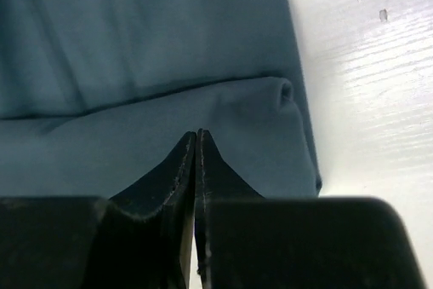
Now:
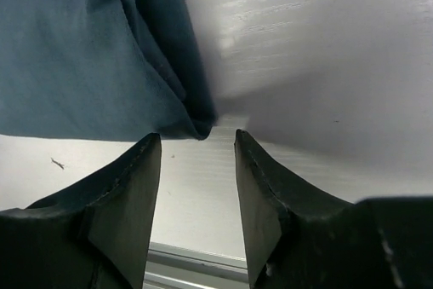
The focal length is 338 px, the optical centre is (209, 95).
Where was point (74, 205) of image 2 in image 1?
on the gripper
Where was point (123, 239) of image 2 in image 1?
on the gripper
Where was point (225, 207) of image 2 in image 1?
out of view
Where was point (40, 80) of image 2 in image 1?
hidden
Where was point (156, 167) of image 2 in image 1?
on the gripper
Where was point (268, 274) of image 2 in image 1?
on the gripper
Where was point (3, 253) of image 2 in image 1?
on the gripper
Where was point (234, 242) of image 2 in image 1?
out of view
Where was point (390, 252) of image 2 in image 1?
on the gripper
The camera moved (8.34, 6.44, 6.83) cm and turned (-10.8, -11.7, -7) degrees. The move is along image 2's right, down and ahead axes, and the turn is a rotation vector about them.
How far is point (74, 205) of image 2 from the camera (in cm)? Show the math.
In image 1: it moves with the camera, so can't triangulate
Depth by eye ≈ 7.1 cm
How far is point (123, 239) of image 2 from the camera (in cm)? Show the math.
In image 1: it moves with the camera, so can't triangulate
Depth by eye ≈ 8.4 cm
